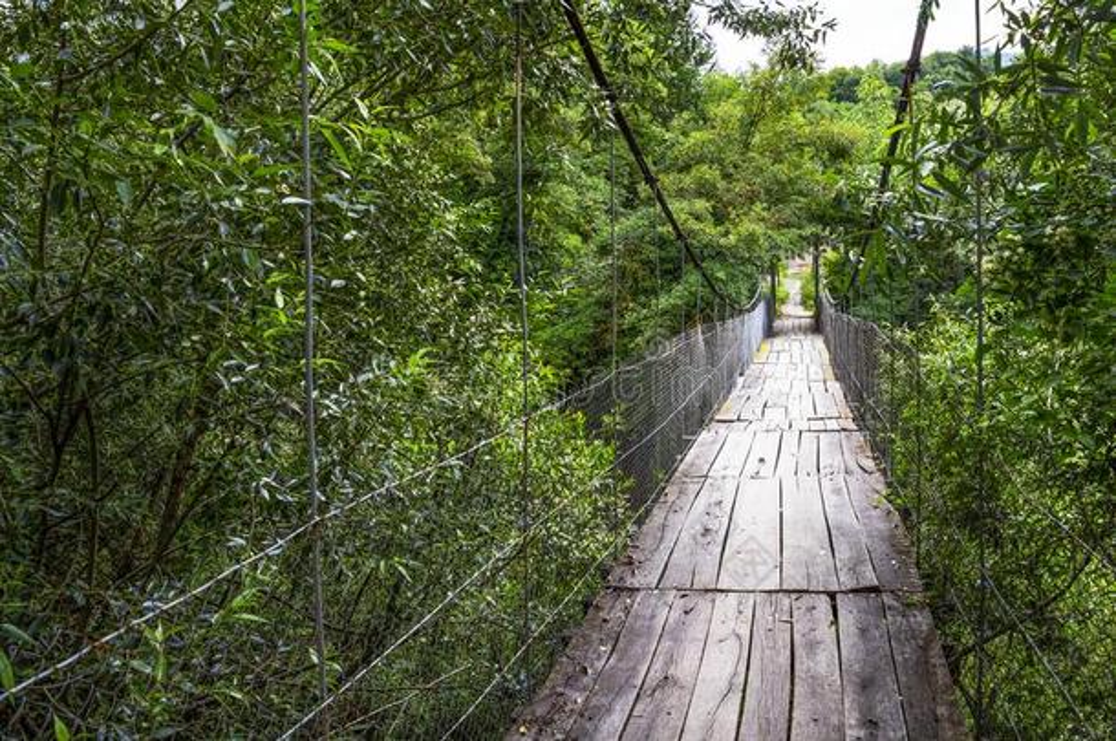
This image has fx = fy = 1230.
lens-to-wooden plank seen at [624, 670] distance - 476 centimetres
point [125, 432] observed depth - 391 centimetres
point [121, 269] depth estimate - 339 centimetres
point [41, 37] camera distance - 341 centimetres
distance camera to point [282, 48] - 359 centimetres
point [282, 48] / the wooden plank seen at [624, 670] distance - 263 centimetres
